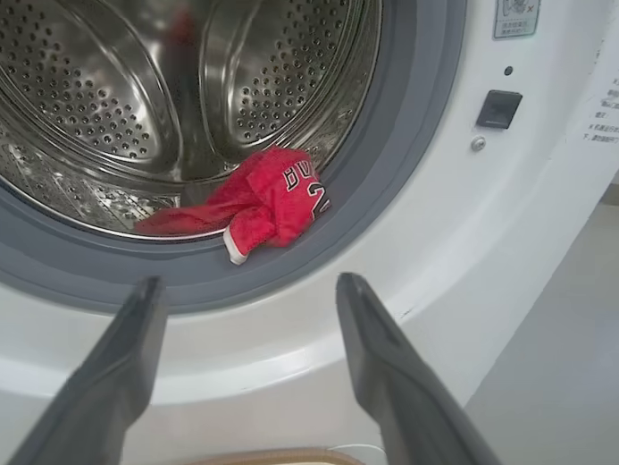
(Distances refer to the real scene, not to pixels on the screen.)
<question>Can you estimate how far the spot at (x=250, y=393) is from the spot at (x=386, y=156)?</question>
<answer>Approximately 0.217 m.</answer>
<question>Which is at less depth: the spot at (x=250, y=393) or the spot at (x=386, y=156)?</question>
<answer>The spot at (x=386, y=156) is closest.</answer>
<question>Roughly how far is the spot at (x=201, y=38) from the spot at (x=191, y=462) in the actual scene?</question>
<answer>Looks like 0.487 m.</answer>
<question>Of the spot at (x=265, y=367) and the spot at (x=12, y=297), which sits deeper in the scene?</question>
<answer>Looks like the spot at (x=265, y=367).</answer>
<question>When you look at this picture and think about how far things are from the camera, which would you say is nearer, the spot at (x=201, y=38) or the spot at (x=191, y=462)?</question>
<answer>That's the spot at (x=191, y=462).</answer>
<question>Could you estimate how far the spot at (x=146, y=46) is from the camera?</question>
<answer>That's 0.536 m.</answer>
